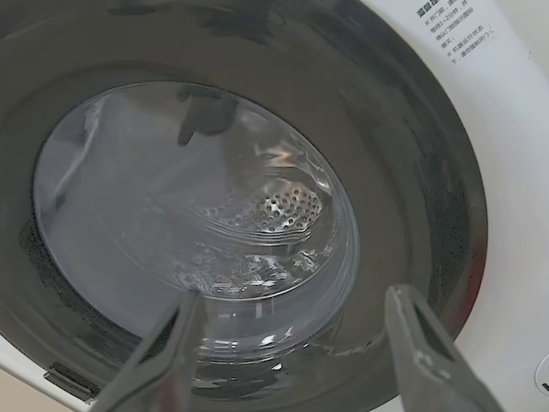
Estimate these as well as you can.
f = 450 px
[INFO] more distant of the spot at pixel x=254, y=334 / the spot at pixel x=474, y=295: The spot at pixel x=254, y=334.
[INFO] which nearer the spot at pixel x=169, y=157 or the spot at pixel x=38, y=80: The spot at pixel x=38, y=80.
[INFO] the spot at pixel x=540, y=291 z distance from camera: 37.0 cm.
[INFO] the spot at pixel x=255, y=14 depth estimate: 25.3 cm.
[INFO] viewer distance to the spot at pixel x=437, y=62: 28.6 cm.
